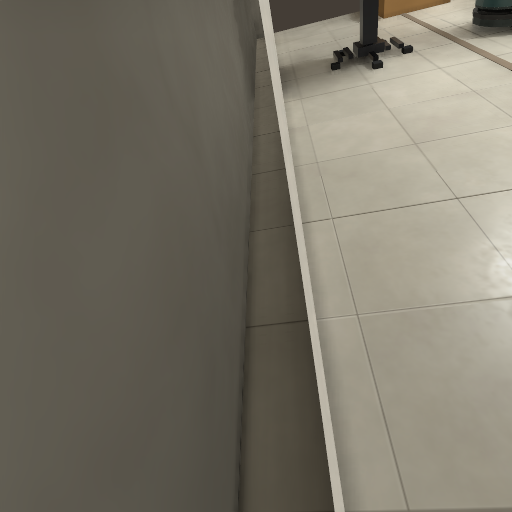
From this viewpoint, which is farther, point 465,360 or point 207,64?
point 207,64

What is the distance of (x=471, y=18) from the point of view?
2.525 metres

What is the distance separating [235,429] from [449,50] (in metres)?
2.602

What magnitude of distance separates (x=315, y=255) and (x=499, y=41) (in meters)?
2.158

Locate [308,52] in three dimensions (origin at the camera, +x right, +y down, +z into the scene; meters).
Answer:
(0.458, -1.777, 2.830)

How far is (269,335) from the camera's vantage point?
881mm

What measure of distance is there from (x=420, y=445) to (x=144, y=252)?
2.080 ft

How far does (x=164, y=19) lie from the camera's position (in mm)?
620

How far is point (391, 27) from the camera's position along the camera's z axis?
2.833 m

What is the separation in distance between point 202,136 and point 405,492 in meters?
0.834

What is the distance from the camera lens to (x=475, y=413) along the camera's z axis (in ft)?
2.133

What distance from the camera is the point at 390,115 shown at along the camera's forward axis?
1.651m

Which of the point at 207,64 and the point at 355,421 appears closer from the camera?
the point at 355,421

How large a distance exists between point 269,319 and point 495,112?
56.21 inches

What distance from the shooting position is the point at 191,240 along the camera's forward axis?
588 millimetres

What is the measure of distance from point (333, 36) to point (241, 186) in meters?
2.687

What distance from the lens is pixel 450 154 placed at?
129.9 centimetres

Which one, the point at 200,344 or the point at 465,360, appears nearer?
the point at 200,344

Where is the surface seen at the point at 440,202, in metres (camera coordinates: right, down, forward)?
(0.633, -0.183, 1.111)

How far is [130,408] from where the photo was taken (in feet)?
1.095

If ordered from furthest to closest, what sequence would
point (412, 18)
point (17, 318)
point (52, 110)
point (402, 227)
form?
point (412, 18) → point (402, 227) → point (52, 110) → point (17, 318)

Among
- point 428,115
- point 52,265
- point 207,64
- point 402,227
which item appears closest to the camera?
point 52,265

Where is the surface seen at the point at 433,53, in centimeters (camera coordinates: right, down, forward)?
(118.0, -134.6, 215.4)
